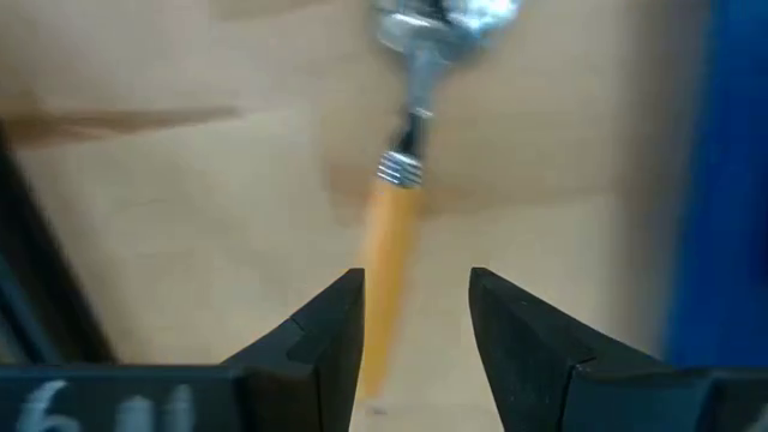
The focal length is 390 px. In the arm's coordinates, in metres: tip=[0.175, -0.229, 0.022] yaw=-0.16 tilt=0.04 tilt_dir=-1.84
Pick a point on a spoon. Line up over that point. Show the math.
Spoon: pixel (395, 228)
Where the gripper would land: (415, 235)
Error right in the image ≈ -0.008 m
Error up in the image ≈ 0.004 m
Image right, in the arm's axes = (cos(yaw), sin(yaw)) = (cos(-0.16), sin(-0.16)) = (0.987, -0.159)
Image up, in the arm's axes = (-sin(yaw), cos(yaw)) = (0.159, 0.987)
Move = error right * image right + error up * image up = -0.008 * (0.987, -0.159) + 0.004 * (0.159, 0.987) = (-0.007, 0.005) m
Goal = tip + move = (0.175, -0.229) + (-0.007, 0.005) = (0.168, -0.224) m
Length of the move = sqrt((-0.007)^2 + 0.005^2) = 0.009 m
Already lined up (within 0.02 m)? 0.009 < 0.02, so yes
